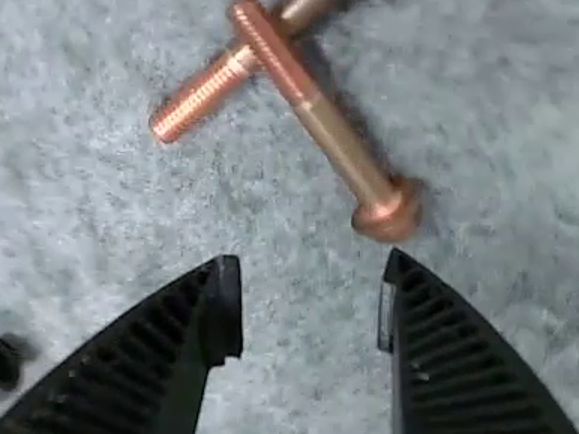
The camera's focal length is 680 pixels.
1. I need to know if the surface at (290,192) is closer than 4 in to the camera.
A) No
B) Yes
A) No
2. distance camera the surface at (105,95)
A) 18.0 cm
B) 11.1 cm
A) 18.0 cm
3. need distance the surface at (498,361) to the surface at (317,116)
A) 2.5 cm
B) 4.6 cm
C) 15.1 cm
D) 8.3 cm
D) 8.3 cm
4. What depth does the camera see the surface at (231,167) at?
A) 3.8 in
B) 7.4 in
B) 7.4 in
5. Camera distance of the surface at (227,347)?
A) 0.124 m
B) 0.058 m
A) 0.124 m
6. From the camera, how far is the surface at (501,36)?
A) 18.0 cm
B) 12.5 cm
A) 18.0 cm
